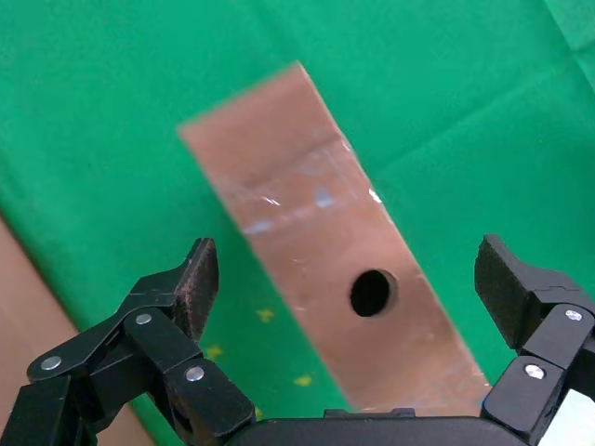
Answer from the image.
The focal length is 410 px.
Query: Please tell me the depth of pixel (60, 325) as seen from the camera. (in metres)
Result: 0.36m.
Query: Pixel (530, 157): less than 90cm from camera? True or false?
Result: True.
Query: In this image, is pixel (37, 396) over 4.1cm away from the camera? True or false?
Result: True.
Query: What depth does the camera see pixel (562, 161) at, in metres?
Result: 0.42m.
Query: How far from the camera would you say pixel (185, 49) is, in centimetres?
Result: 37cm.
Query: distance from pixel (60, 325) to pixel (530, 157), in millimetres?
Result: 479mm.
